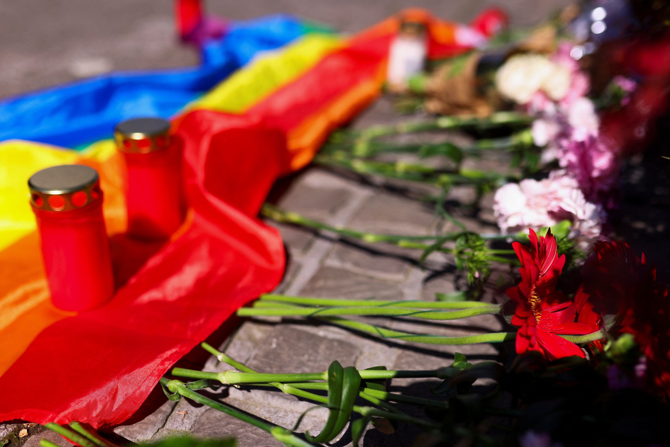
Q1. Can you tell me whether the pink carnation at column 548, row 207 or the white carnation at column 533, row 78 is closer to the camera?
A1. The pink carnation.

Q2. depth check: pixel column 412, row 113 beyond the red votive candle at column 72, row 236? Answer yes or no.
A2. yes

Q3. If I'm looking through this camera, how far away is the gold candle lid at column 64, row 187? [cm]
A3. Somewhere near 60.3 cm.

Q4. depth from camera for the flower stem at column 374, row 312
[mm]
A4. Its depth is about 611 mm.

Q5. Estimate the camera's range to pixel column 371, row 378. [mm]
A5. About 552 mm from the camera.

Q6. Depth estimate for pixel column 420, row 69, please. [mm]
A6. It's roughly 1114 mm from the lens.

